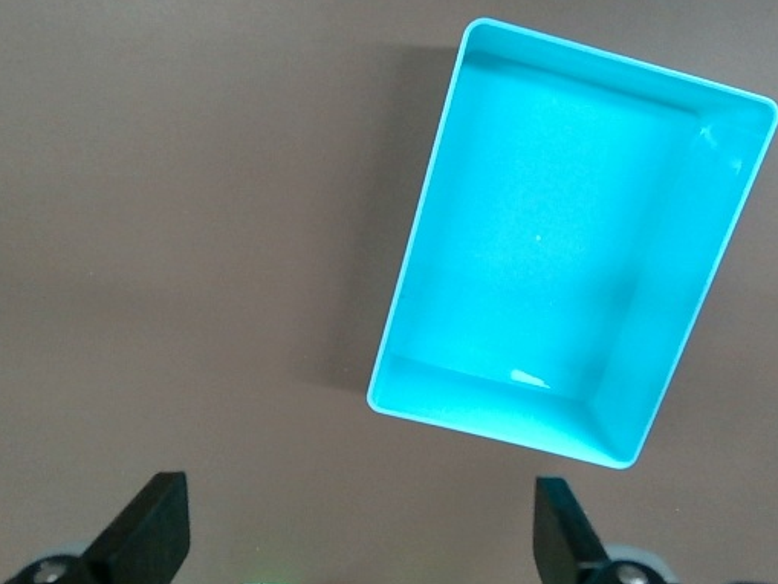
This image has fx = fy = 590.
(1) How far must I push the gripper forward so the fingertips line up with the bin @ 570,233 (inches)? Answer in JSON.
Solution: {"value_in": 15.7}
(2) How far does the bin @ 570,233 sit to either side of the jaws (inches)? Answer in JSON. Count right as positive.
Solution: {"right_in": 6.7}
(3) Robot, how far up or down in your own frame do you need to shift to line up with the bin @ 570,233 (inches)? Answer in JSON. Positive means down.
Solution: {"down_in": -2.1}
